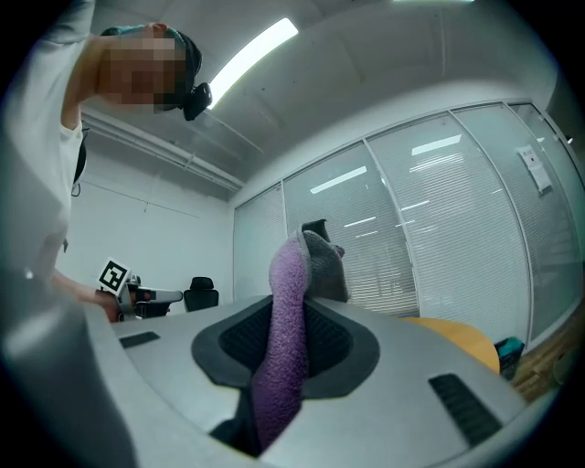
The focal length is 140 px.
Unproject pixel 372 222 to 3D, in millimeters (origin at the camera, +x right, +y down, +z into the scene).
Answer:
(664, -64, 1029)

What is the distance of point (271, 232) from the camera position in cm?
166.4

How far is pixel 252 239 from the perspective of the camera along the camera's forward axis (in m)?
1.849

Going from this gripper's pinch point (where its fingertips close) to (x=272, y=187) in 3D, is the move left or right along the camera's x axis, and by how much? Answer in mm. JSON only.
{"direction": "left", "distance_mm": 248}

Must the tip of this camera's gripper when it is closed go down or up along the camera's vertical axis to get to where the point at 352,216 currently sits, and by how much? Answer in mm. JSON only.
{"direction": "up", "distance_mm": 177}

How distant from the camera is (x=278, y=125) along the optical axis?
1853 mm

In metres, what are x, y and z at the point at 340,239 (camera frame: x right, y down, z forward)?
(0.431, 0.084, 1.163)

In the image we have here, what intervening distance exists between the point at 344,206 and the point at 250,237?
1293 mm

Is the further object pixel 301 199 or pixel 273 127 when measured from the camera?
pixel 273 127

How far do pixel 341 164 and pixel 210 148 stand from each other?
2360 mm

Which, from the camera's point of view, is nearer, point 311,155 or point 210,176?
point 311,155

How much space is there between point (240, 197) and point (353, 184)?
1.803 metres

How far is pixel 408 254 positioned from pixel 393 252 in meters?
0.110

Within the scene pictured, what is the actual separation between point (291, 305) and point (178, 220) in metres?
2.336

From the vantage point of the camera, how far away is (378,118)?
110.4cm

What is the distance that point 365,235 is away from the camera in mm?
1046

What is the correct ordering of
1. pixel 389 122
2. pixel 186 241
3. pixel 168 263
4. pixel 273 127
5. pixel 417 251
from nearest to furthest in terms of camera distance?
pixel 417 251, pixel 389 122, pixel 168 263, pixel 186 241, pixel 273 127

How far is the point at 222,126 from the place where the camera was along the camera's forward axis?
186.6 cm

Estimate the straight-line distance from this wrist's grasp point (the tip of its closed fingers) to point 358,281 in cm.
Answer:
110.5

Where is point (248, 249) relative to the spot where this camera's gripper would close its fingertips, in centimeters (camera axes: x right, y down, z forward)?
(-59.8, 21.0, 176.1)

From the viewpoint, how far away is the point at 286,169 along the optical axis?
1.738 meters

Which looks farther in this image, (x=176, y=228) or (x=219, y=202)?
(x=219, y=202)

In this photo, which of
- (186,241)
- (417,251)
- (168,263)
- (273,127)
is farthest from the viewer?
(273,127)

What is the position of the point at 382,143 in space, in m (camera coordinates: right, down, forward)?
(0.889, -0.843, 1.064)

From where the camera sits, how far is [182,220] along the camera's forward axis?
1.751 metres

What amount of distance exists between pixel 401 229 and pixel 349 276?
55.3 centimetres

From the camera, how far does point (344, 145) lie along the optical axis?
1.286 meters
